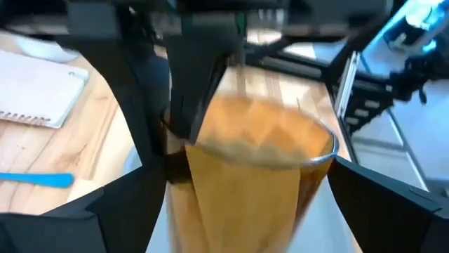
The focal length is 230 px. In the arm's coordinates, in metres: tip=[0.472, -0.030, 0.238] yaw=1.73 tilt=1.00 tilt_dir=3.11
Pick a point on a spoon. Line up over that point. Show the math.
Spoon: pixel (38, 180)
Going straight down, the gripper lands at: (183, 246)
Error right in the picture ≈ -0.196 m
Error up in the picture ≈ 0.070 m
Picture right, in the arm's axes = (cos(yaw), sin(yaw)) = (cos(1.73), sin(1.73)) = (-0.159, 0.987)
Picture up, in the arm's axes = (-sin(yaw), cos(yaw)) = (-0.987, -0.159)
Move = error right × picture right + error up × picture up = -0.196 × (-0.159, 0.987) + 0.070 × (-0.987, -0.159) = (-0.038, -0.205) m
Target = tip + move = (0.472, -0.030) + (-0.038, -0.205) = (0.434, -0.235) m
Length of the move = √((-0.038)² + (-0.205)²) = 0.208 m
Lined up before the move (within 0.02 m)? 0.208 ≥ 0.02, so no
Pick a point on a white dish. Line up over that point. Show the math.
White dish: pixel (46, 50)
Going straight down, the gripper lands at: (183, 246)
Error right in the picture ≈ -0.269 m
Error up in the picture ≈ 0.287 m
Picture right, in the arm's axes = (cos(yaw), sin(yaw)) = (cos(1.73), sin(1.73)) = (-0.159, 0.987)
Picture up, in the arm's axes = (-sin(yaw), cos(yaw)) = (-0.987, -0.159)
Move = error right × picture right + error up × picture up = -0.269 × (-0.159, 0.987) + 0.287 × (-0.987, -0.159) = (-0.240, -0.311) m
Target = tip + move = (0.472, -0.030) + (-0.240, -0.311) = (0.232, -0.341) m
Length of the move = √((-0.240)² + (-0.311)²) = 0.393 m
Lined up before the move (within 0.02 m)? 0.393 ≥ 0.02, so no
